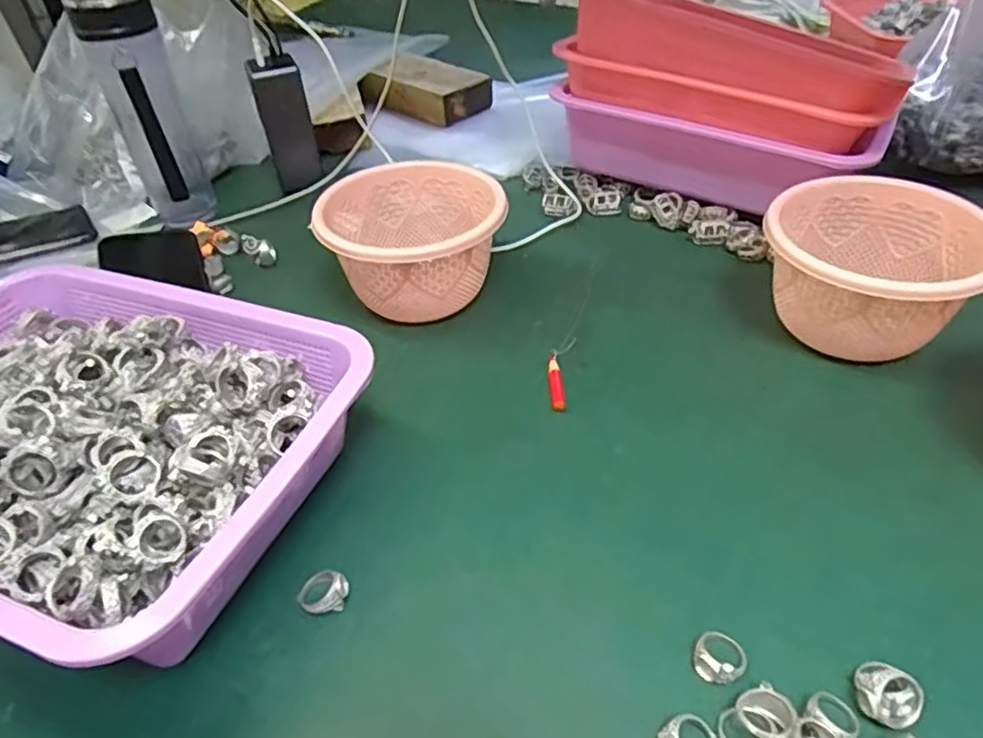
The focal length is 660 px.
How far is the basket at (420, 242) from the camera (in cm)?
54.7
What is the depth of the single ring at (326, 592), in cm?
35.8
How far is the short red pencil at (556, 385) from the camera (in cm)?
47.5
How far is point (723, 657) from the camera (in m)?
0.32
